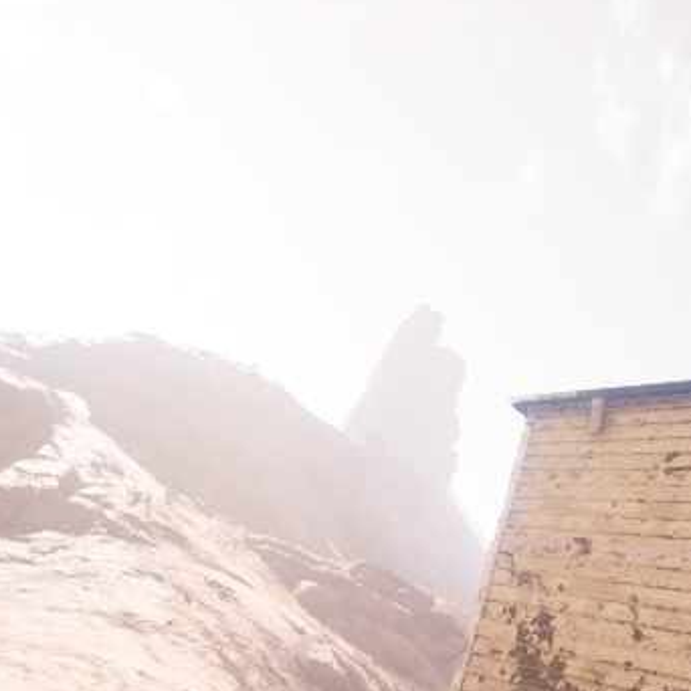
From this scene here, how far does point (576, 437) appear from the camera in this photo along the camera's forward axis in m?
8.54

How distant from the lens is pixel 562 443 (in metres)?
8.68

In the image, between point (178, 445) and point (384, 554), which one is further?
point (384, 554)

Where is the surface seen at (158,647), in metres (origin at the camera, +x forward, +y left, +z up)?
(16.53, 4.24, -7.25)

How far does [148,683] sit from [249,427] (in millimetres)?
36300

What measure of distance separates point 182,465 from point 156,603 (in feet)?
67.8

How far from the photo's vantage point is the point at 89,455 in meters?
31.1

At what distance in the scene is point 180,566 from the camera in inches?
897

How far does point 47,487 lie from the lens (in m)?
26.1

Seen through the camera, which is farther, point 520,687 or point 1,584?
point 1,584

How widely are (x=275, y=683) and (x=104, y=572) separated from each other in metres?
6.15

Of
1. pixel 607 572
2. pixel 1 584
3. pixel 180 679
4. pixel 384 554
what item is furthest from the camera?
pixel 384 554

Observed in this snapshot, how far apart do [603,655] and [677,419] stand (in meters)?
2.95

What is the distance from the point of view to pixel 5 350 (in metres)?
45.0

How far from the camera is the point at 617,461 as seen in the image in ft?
25.7

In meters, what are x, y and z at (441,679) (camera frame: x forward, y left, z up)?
(33.37, -5.23, -17.55)

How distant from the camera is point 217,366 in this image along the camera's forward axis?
177 ft

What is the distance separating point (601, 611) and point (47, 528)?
70.6 ft

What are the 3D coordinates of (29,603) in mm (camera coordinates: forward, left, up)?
(17606, 7488, -6375)

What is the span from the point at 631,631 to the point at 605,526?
128cm

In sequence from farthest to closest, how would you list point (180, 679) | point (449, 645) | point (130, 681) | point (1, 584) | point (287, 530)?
point (287, 530)
point (449, 645)
point (1, 584)
point (180, 679)
point (130, 681)

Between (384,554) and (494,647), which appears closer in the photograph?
(494,647)

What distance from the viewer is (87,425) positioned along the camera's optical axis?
37.3m
